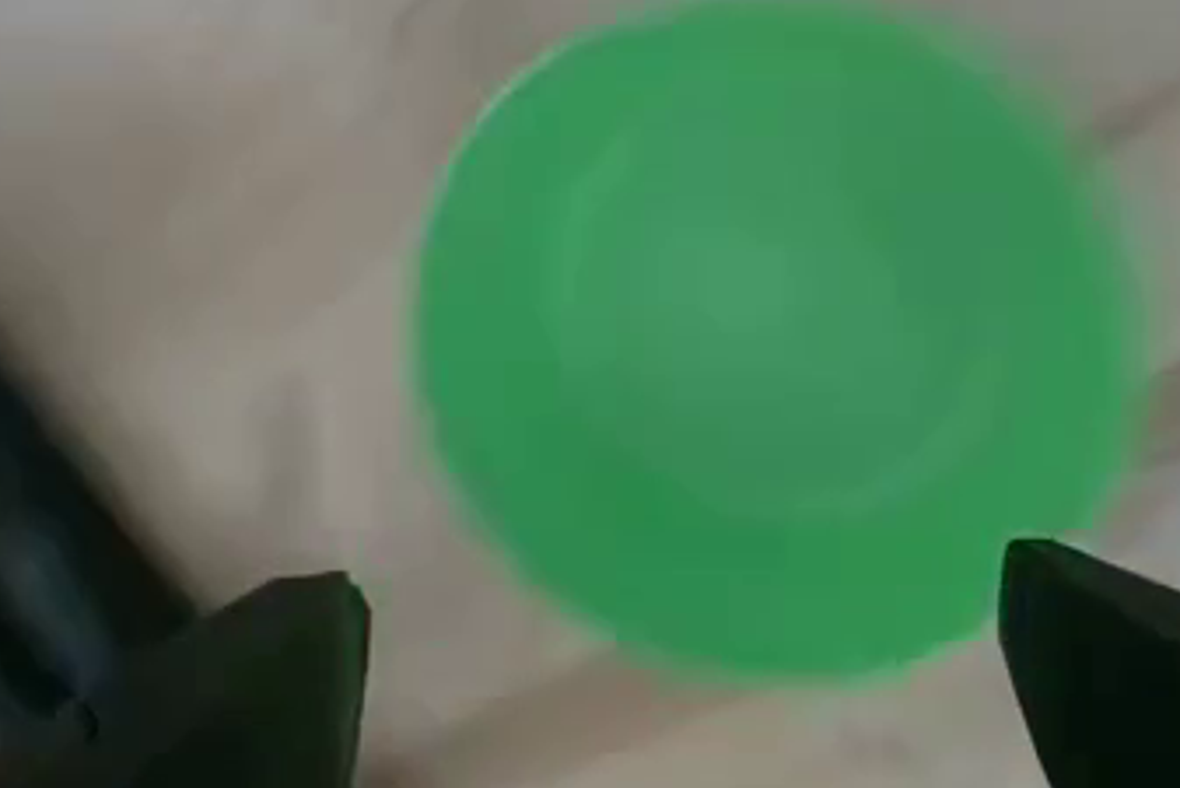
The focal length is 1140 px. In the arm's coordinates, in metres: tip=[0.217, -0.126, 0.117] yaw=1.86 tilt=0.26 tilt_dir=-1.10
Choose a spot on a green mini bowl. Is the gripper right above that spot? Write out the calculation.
Green mini bowl: at (772, 320)
Spot straight below the gripper: (789, 231)
Error right in the image ≈ -0.001 m
Error up in the image ≈ -0.018 m
Image right, in the arm's axes = (cos(yaw), sin(yaw)) = (cos(1.86), sin(1.86)) = (-0.285, 0.958)
Image up, in the arm's axes = (-sin(yaw), cos(yaw)) = (-0.958, -0.285)
Move = error right × image right + error up × image up = -0.001 × (-0.285, 0.958) + (-0.018) × (-0.958, -0.285) = (0.018, 0.004) m
Goal = tip + move = (0.217, -0.126) + (0.018, 0.004) = (0.235, -0.122) m
Distance to move = √(0.018² + 0.004²) = 0.018 m
Lined up (within 0.02 m)? 0.018 < 0.02, so yes
